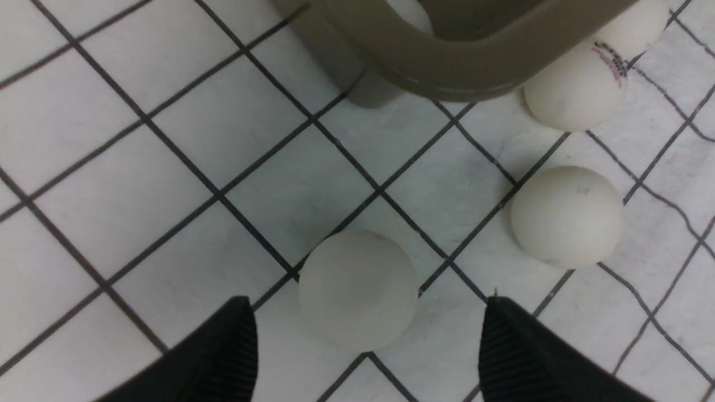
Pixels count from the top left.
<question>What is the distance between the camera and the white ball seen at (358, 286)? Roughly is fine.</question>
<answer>16 centimetres.</answer>
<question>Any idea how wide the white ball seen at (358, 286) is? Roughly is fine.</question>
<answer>4 centimetres.</answer>
